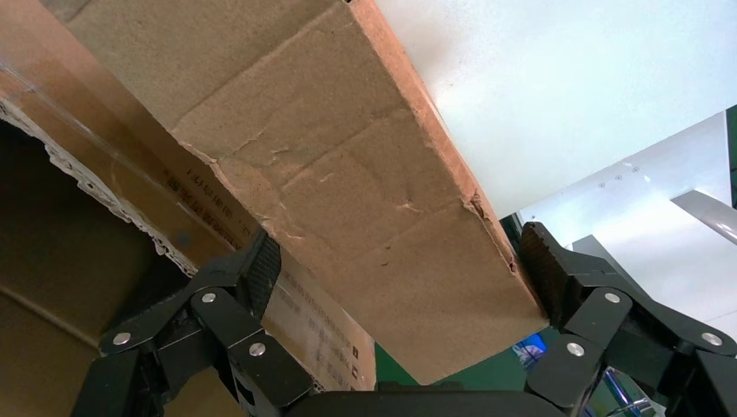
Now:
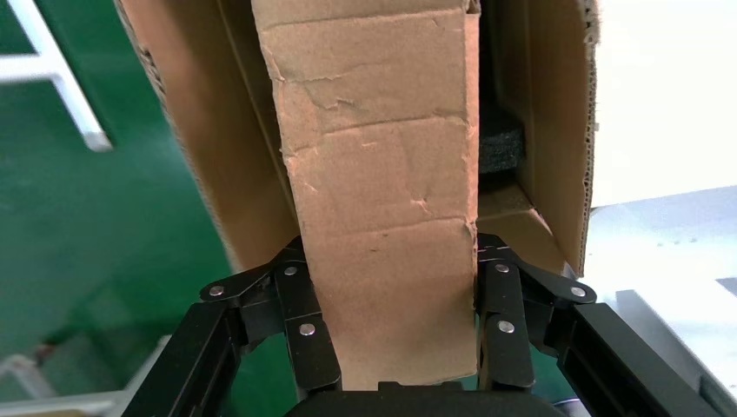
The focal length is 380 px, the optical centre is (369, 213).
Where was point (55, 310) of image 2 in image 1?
out of view
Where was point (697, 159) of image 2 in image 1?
[544, 160]
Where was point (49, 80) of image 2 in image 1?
out of view
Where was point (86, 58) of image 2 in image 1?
out of view
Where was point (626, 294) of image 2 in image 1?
[583, 241]
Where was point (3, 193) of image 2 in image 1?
out of view
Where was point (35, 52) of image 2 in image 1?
out of view
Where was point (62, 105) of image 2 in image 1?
out of view
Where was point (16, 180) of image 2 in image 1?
out of view
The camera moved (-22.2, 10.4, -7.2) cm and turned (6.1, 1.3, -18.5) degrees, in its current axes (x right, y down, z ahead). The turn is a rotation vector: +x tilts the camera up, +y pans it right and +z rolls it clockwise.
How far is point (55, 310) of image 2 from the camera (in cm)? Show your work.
Match in image 1: out of view, so can't triangulate
Depth: about 94.4 cm
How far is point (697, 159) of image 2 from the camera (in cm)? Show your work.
Match in image 1: (544, 160)
Lens distortion: small
Without the rotation = (544, 160) rotated by (-6.1, -1.3, 18.5) degrees = (535, 256)
Disparity in x = 535 - 697 = -162 px
Pixels from centre = 535 - 369 = 166 px
Depth = (focal length * move right - pixels from centre * move ahead) / disparity = (380 * (-22.2) - 166 * (-7.2)) / (-162) = (-8436 - (-1195.2)) / (-162) = -7240.8 / (-162) = 44.7 cm
